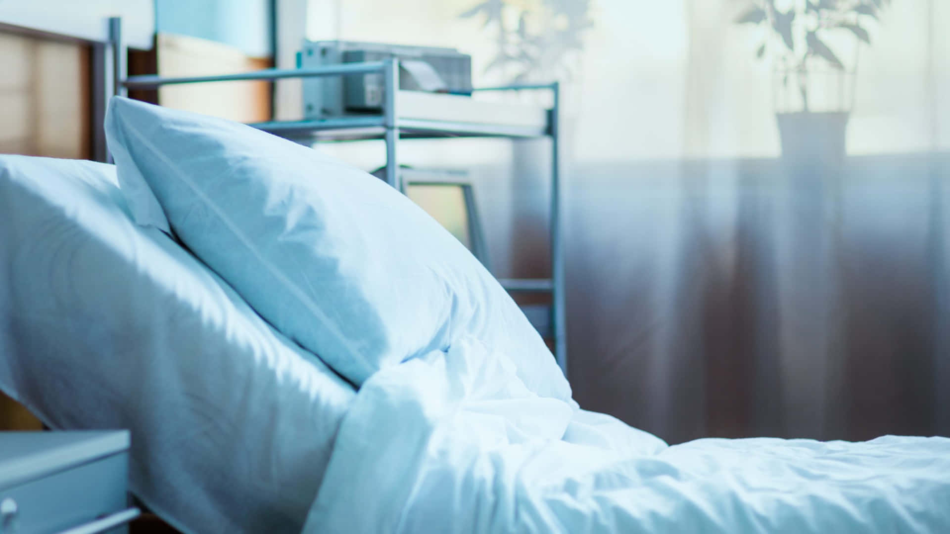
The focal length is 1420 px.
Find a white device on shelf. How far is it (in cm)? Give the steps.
Position in the image: (371, 84)
Edge pixels: (303, 83), (470, 66)
Span in pixels = √((470 - 303)² + (83 - 66)²) = 168 px
Real span ≈ 31.6 cm
Depth = focal length · real span / span in pixels = 1420 · 31.6 / 168 = 267.1 cm
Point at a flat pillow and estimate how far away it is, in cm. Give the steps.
Position in the image: (322, 245)
Edge pixels: (106, 123), (569, 389)
Span in pixels = √((569 - 106)² + (389 - 123)²) = 534 px
Real span ≈ 69.4 cm
Depth = focal length · real span / span in pixels = 1420 · 69.4 / 534 = 184.5 cm
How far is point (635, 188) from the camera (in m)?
2.955
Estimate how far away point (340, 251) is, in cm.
181.6
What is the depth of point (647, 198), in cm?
295.2
